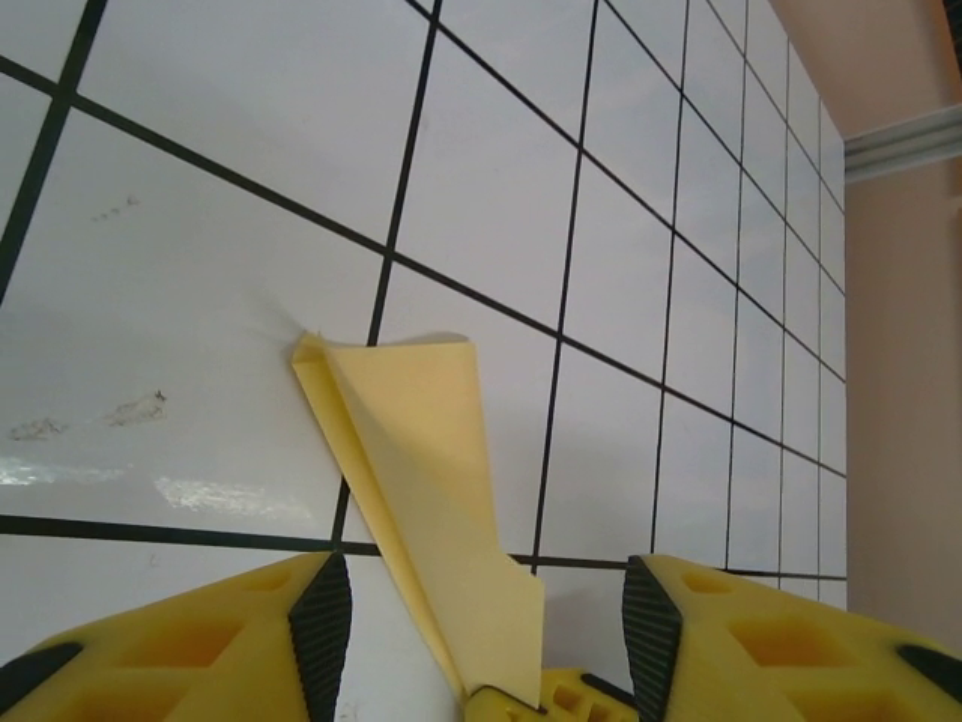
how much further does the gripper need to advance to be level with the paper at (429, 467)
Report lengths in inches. 4.2 in
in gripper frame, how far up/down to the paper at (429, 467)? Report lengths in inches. down: 2.2 in
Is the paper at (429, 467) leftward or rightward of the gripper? left
